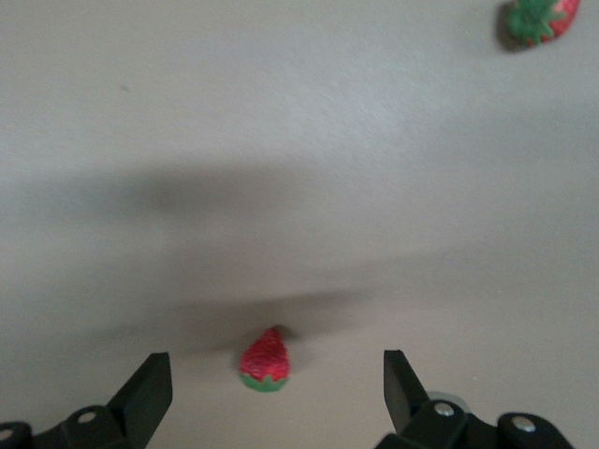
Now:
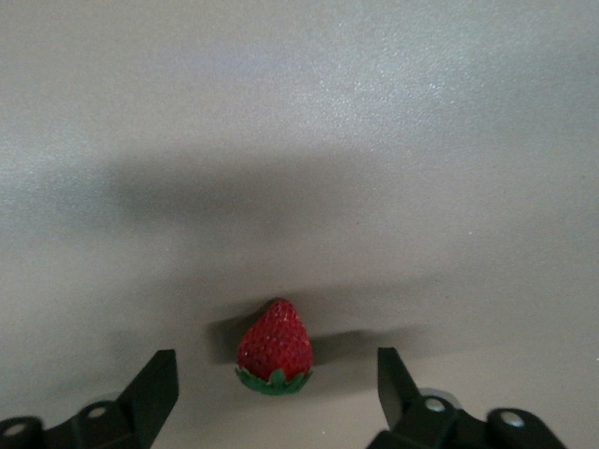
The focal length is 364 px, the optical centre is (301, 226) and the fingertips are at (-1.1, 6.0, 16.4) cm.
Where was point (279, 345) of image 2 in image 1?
[270, 360]
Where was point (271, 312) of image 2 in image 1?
[265, 337]
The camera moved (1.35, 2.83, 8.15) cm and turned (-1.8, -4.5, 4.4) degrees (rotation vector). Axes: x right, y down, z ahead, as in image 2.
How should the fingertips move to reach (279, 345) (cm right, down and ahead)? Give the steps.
Match in image 1: (270, 360)
Lens distortion: small
Without the rotation = (270, 360) rotated by (1.8, 4.5, -4.4) degrees = (309, 348)
Parallax in x = 309 - 279 = 30 px
Pixels from centre = 309 - 301 = 8 px
Depth = (focal length * move right - pixels from centre * move ahead) / parallax = (364 * 1.35 - 8 * 8.15) / 30 = (491.4 - 65.2) / 30 = 426.2 / 30 = 14.2 cm
Right of the camera = (x - centre x) * depth / focal length = (279 - 301) * 14.2 / 364 = -0.9 cm
Down from the camera = (y - centre y) * depth / focal length = (345 - 226) * 14.2 / 364 = 4.6 cm
From the fingertips = (right, down, depth) - fingertips = (-0.9, 4.6, 14.2) - (-1.1, 6.0, 16.4) = (0.2, -1.4, -2.2) cm
Would closing now pinch that exact spot? maybe
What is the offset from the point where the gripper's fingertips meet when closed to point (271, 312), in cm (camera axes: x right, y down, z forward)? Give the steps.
Match in image 1: (265, 337)
Lens distortion: small
Without the rotation = (265, 337) rotated by (1.8, 4.5, -4.4) degrees = (302, 326)
Parallax in x = 302 - 271 = 31 px
Pixels from centre = 302 - 301 = 1 px
Depth = (focal length * move right - pixels from centre * move ahead) / parallax = (364 * 1.35 - 1 * 8.15) / 31 = (491.4 - 8.15) / 31 = 483.25 / 31 = 15.6 cm
Right of the camera = (x - centre x) * depth / focal length = (271 - 301) * 15.6 / 364 = -1.3 cm
Down from the camera = (y - centre y) * depth / focal length = (312 - 226) * 15.6 / 364 = 3.7 cm
From the fingertips = (right, down, depth) - fingertips = (-1.3, 3.7, 15.6) - (-1.1, 6.0, 16.4) = (-0.2, -2.3, -0.8) cm
Would closing now pinch that exact spot? no
